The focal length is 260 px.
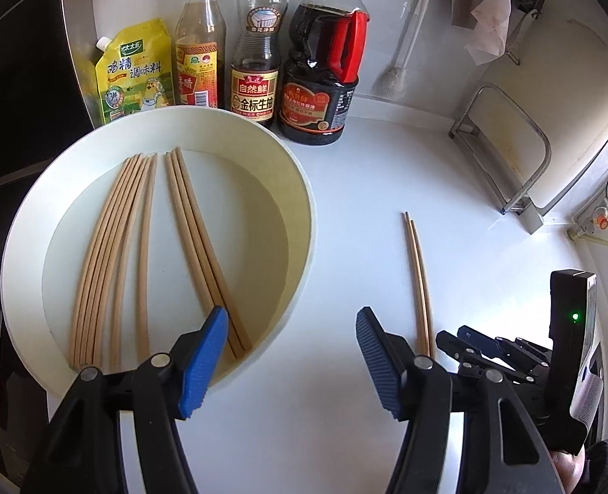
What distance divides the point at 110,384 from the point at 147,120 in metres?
0.272

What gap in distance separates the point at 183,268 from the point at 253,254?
0.062 meters

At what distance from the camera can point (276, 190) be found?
0.243 metres

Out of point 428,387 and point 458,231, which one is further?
point 458,231

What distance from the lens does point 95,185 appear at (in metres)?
0.222

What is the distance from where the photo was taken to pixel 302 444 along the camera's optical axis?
165 millimetres

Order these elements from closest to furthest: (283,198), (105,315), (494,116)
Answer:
(105,315) → (283,198) → (494,116)

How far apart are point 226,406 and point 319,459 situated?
89mm

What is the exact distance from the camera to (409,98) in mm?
399

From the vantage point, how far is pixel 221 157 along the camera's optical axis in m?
0.270

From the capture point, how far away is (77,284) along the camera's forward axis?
6.61 inches

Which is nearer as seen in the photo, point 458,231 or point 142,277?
point 142,277

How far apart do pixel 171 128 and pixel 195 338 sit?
0.253 metres

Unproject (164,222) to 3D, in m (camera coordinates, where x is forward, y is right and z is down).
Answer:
(0.218, -0.130, -0.023)

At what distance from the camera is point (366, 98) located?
0.390m

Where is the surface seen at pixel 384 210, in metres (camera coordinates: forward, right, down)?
(0.308, 0.100, -0.045)

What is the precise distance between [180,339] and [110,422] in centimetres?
4.4

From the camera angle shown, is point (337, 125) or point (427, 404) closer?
point (427, 404)

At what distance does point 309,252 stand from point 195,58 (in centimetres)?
26.7

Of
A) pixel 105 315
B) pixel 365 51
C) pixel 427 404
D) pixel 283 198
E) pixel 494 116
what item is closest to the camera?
pixel 427 404

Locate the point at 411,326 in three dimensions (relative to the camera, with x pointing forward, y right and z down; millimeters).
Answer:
(236, 109, 79)

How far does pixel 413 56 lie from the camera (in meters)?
0.321

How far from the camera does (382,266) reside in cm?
26.6
